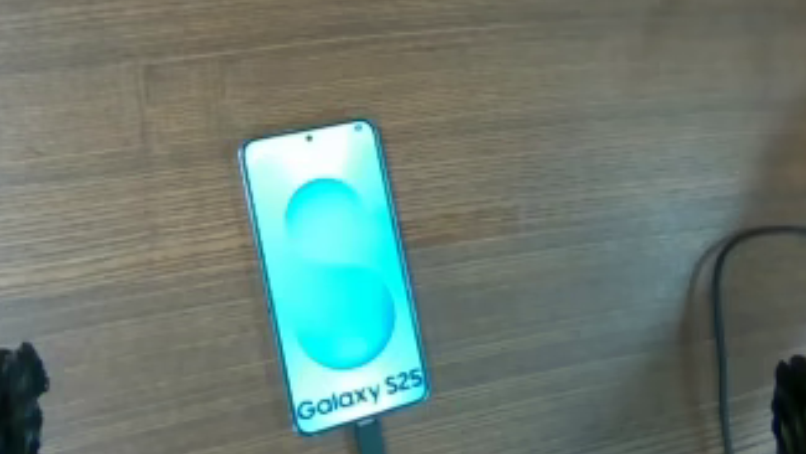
Operator: Figure out whether the phone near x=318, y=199 lies left or right of the hand.
(A) left (B) right
Robot: A
Operator: How far must the end effector move forward until its tips are level with the phone?
(A) 269 millimetres (B) 497 millimetres
Robot: A
